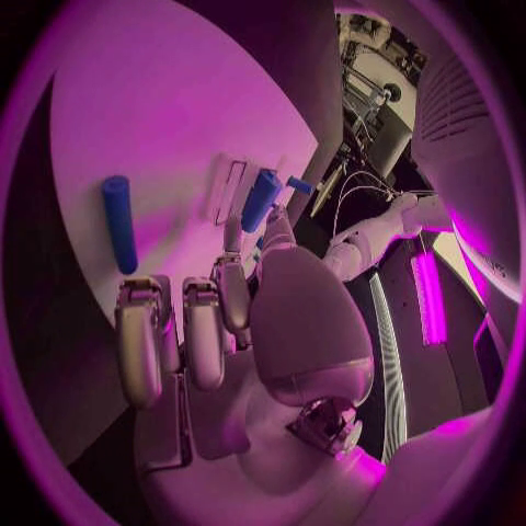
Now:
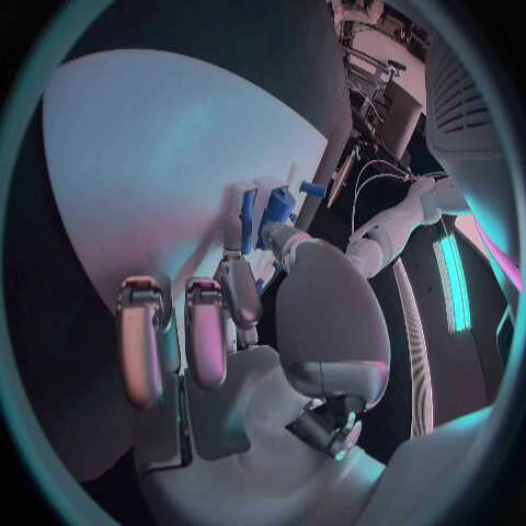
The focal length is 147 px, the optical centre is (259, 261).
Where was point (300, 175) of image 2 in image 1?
[289, 170]
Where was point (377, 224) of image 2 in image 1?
[358, 230]
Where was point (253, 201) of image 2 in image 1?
[241, 174]
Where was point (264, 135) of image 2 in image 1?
[260, 114]
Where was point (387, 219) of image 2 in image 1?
[367, 227]
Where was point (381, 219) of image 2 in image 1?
[362, 227]
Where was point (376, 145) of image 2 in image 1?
[363, 160]
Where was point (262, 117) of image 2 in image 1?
[260, 96]
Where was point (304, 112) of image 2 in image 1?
[299, 106]
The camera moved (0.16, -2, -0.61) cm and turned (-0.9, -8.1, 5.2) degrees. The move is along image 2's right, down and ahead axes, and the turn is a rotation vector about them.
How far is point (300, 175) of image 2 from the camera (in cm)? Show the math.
Match in image 1: (289, 170)
Lens distortion: too large to triangulate
Depth ≈ 23.3 cm
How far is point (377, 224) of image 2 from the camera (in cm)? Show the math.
Match in image 1: (358, 230)
Lens distortion: too large to triangulate
Depth ≈ 31.5 cm
